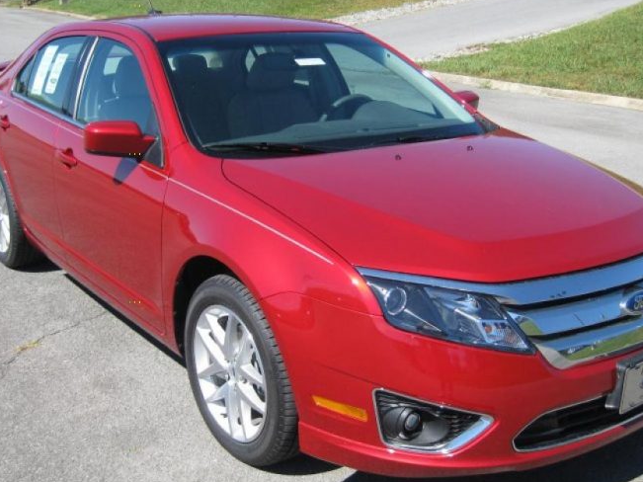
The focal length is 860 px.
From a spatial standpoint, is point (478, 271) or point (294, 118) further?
point (294, 118)

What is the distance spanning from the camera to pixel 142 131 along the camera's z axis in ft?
13.1

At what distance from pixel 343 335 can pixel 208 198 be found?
0.93m

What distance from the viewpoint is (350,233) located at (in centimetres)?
302

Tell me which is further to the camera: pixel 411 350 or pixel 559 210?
pixel 559 210

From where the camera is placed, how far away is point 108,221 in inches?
164

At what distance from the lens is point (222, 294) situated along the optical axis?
10.9 feet

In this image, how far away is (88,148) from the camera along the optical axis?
3.80 metres

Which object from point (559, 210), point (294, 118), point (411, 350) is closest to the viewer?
point (411, 350)

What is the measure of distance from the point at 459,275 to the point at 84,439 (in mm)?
1850

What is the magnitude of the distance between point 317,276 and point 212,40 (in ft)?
6.06

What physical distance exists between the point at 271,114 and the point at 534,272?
167 centimetres

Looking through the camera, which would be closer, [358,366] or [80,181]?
[358,366]

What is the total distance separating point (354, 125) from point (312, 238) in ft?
3.99

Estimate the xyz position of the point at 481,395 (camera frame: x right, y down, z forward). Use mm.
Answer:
(513, 496, 2754)

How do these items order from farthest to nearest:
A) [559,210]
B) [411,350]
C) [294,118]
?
[294,118] → [559,210] → [411,350]

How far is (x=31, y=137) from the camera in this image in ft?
16.4

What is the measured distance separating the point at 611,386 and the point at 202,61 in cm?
243

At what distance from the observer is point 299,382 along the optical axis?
9.92 ft

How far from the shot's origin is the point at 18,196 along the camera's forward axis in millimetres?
5356

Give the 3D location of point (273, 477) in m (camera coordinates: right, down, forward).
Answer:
(-0.19, 0.93, 3.37)

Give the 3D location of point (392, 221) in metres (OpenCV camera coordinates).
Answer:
(0.25, -0.07, 3.08)

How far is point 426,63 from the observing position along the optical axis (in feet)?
53.6
